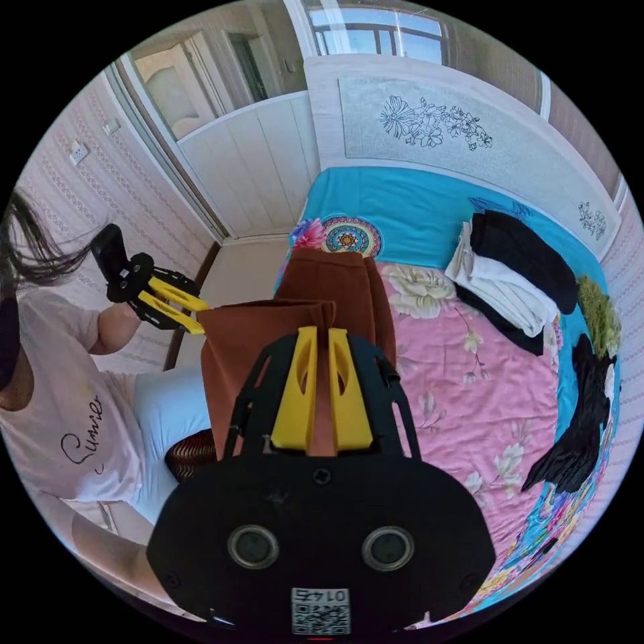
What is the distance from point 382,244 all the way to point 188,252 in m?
1.298

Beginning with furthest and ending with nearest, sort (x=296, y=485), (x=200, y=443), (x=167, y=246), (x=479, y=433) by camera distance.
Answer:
(x=167, y=246), (x=200, y=443), (x=479, y=433), (x=296, y=485)

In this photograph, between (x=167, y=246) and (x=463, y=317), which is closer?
(x=463, y=317)

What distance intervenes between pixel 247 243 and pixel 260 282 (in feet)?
1.376

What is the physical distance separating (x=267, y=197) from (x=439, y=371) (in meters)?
1.215

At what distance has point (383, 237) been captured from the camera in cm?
46.3

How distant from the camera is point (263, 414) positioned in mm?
67

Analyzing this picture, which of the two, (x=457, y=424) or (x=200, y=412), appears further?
(x=200, y=412)

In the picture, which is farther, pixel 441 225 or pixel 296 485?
pixel 441 225

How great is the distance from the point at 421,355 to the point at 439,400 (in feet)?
0.326

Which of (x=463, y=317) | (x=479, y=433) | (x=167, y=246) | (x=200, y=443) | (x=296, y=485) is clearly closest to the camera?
(x=296, y=485)

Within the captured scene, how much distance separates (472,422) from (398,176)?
2.541 ft

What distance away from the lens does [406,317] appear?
1.252ft

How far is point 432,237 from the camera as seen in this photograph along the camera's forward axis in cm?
43.8

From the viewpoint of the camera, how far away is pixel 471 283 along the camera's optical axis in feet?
1.095

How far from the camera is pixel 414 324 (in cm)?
37.6

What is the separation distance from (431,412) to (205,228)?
166.9cm

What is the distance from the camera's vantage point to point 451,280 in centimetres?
39.9

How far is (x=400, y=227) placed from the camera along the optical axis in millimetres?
463

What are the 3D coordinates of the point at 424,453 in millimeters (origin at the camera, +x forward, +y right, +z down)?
(290, 197, 243)

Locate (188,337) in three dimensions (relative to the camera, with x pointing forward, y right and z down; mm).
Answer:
(1162, -1000, 62)

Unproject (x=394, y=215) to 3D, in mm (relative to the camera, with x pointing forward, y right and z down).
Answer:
(476, 206, -336)

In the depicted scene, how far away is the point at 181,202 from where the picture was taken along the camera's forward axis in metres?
0.862
